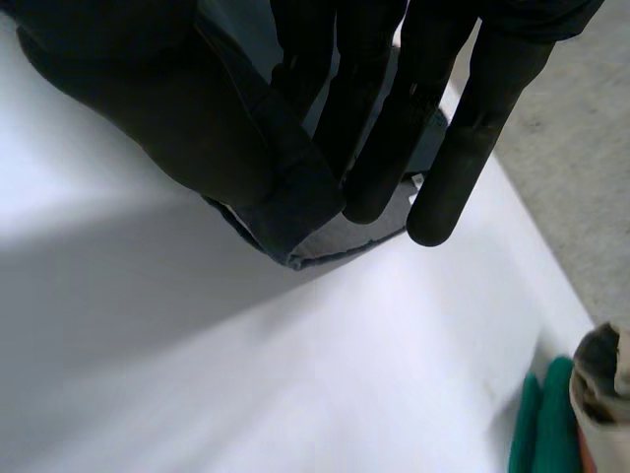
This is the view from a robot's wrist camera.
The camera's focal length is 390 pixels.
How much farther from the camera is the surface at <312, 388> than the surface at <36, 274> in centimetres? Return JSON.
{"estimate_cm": 5.9}

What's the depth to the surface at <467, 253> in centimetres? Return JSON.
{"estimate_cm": 40.3}

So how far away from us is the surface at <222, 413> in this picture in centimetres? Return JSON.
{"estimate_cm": 17.6}

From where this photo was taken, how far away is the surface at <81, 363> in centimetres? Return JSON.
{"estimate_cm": 15.0}

